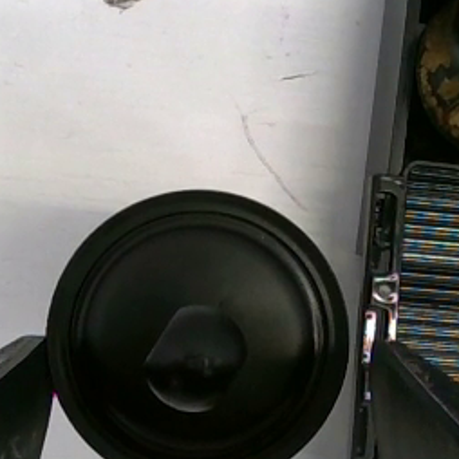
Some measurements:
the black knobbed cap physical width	2.2 inches
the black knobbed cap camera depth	5.1 inches
